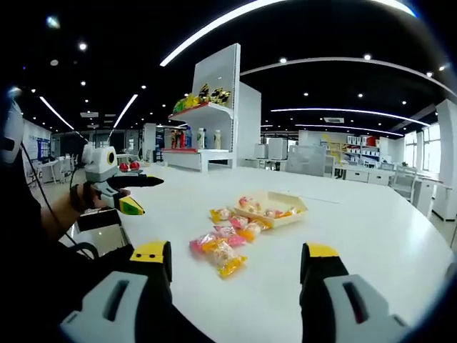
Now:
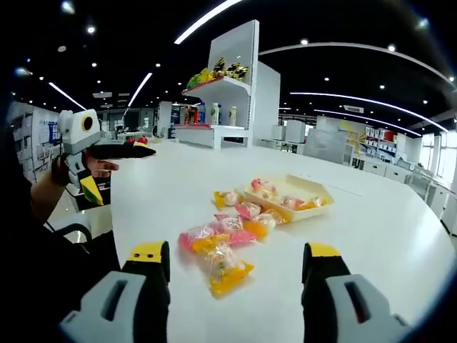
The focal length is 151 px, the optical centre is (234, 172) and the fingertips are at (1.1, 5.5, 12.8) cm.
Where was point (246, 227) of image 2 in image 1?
[238, 233]
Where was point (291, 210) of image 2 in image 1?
[272, 219]
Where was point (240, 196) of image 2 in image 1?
[231, 212]
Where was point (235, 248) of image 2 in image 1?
[233, 247]
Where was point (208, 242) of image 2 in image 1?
[213, 244]
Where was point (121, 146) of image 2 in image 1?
[137, 177]
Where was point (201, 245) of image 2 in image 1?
[208, 246]
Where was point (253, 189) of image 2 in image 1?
[241, 205]
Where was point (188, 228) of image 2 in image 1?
[195, 237]
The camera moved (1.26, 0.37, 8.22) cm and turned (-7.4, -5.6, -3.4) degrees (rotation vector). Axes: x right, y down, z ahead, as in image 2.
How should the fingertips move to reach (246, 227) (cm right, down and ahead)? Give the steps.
In image 1: (238, 233)
Lens distortion: too large to triangulate
Depth by eye ≈ 21.5 cm
Right of the camera ≈ 1.8 cm
Down from the camera ≈ 8.2 cm
From the fingertips = (right, down, depth) - fingertips = (1.8, 8.2, 21.5) - (1.1, 5.5, 12.8) = (0.7, 2.7, 8.7) cm
Would the fingertips close on that exact spot? no
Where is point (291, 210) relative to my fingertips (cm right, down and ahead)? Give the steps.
In image 1: (272, 219)
Lens distortion: small
Corrected for the turn = (272, 219) rotated by (7.4, 5.6, 3.4) degrees = (284, 202)
Disparity in y = 202 - 210 = -8 px, too small to triangulate
Depth by eye ≈ 22.9 cm
Right of the camera ≈ 9.2 cm
Down from the camera ≈ 6.2 cm
From the fingertips = (right, down, depth) - fingertips = (9.2, 6.2, 22.9) - (1.1, 5.5, 12.8) = (8.1, 0.7, 10.1) cm
Would the fingertips close on that exact spot? no
